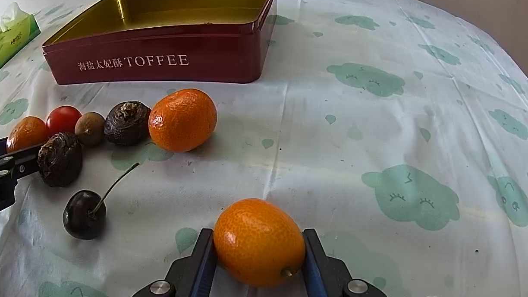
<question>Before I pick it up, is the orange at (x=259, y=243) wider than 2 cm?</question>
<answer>yep</answer>
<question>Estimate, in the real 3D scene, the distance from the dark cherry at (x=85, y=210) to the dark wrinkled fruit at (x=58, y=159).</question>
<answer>5.1 cm</answer>
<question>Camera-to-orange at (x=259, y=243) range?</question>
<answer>9.8 cm</answer>
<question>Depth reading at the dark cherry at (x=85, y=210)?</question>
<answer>11.7 cm</answer>
